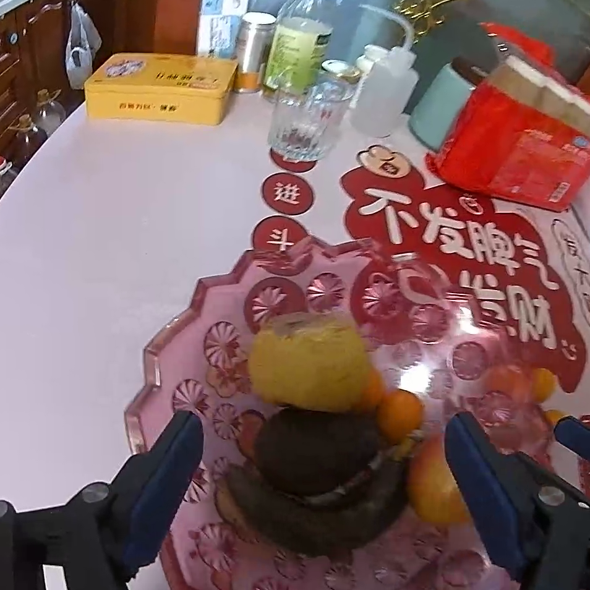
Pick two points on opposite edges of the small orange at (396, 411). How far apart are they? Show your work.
True size ~ 3.1 cm
Edge pixels: (385, 396), (412, 431)
Apparent size = sqrt((412 - 385)**2 + (431 - 396)**2) = 44 px
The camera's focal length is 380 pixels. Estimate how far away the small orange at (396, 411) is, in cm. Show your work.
Depth = focal length * true size / apparent size = 380 * 3.1 / 44 = 26.8 cm
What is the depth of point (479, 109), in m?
0.379
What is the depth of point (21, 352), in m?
0.228
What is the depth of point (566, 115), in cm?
37.8
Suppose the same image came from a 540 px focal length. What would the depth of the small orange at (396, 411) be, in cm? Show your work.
Depth = focal length * true size / apparent size = 540 * 3.1 / 44 = 38.0 cm
